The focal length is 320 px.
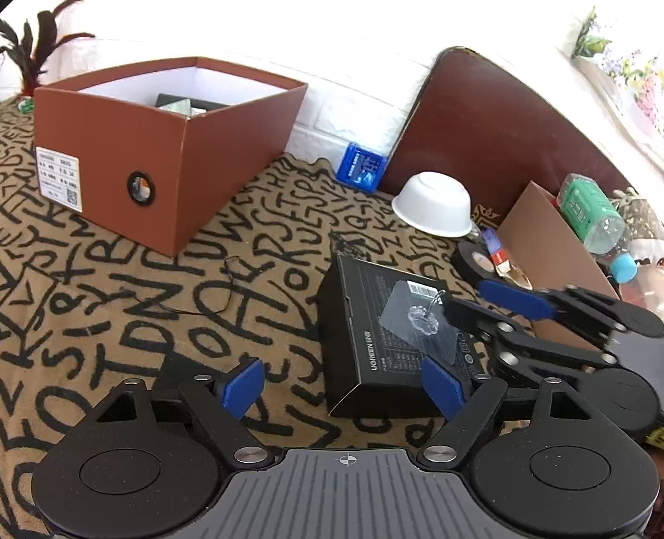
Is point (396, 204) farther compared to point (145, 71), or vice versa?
point (396, 204)

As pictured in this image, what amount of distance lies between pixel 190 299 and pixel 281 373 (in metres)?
0.079

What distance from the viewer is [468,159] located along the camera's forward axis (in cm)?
42.9

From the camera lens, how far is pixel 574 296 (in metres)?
0.174

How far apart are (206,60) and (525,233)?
1.728ft

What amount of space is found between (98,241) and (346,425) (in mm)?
226

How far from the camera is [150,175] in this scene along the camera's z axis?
0.588 feet

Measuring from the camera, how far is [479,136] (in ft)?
1.328

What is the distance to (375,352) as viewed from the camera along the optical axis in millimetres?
169

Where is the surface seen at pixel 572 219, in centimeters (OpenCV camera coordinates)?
(29.5, -6.6, 31.3)

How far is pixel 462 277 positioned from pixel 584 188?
200 mm

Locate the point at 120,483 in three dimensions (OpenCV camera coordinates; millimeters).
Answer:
(-42, 41, 42)

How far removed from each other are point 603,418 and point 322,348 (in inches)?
6.90

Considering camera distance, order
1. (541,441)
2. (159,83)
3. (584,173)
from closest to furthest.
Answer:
(541,441)
(159,83)
(584,173)

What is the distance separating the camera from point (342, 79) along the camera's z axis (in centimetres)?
39.1

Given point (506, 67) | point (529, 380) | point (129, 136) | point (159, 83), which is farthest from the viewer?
point (506, 67)

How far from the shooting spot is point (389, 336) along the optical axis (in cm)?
18.1

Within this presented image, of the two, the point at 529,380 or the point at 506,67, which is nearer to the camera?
the point at 529,380

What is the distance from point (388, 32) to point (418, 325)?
0.387 metres

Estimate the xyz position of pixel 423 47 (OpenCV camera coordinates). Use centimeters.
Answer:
(12.0, -30.5, 35.0)

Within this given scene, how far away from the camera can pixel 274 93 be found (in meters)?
0.392

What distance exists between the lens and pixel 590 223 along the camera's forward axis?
274 mm
